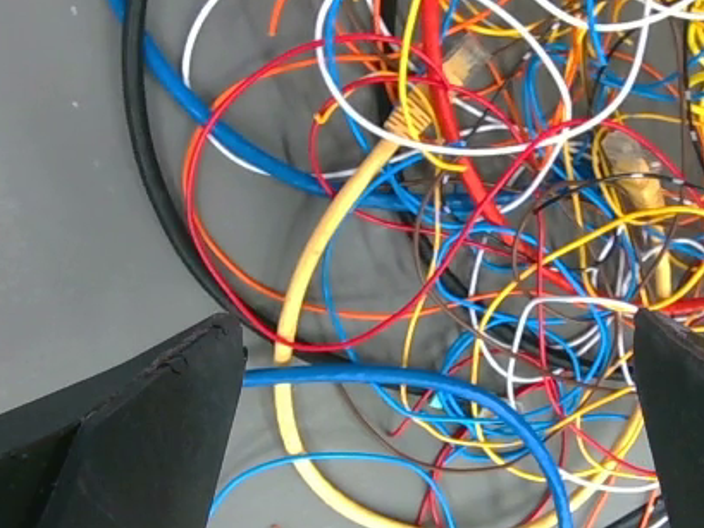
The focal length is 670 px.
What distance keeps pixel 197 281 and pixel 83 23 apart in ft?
0.28

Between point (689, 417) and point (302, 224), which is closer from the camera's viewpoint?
point (689, 417)

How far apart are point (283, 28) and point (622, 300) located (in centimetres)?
16.6

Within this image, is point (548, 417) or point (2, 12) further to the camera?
point (548, 417)

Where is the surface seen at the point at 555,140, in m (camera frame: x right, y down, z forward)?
(0.071, -0.043, 0.227)

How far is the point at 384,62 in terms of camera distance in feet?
0.74

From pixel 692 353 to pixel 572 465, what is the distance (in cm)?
20.3

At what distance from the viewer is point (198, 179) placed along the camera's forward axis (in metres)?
0.23

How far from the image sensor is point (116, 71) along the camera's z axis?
8.45 inches

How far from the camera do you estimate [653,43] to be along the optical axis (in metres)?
0.25

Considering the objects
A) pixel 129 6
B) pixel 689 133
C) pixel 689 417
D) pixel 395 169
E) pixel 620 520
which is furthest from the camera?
pixel 620 520

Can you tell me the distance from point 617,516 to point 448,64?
0.23 metres

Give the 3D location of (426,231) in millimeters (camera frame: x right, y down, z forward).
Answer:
(27, -12, 243)

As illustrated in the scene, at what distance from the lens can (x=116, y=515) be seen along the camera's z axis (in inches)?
3.84

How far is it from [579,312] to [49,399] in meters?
0.21

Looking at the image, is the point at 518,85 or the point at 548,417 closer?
the point at 518,85

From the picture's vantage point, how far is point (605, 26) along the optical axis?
224 millimetres

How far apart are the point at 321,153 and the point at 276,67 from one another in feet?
0.11

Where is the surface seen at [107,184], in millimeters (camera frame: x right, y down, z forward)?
(-77, -25, 222)

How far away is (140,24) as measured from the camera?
20.5 cm

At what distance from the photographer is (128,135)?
0.722 feet

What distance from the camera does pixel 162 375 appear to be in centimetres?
11.3

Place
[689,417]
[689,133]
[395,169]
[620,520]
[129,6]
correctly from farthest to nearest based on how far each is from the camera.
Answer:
[620,520] > [689,133] > [395,169] > [129,6] > [689,417]
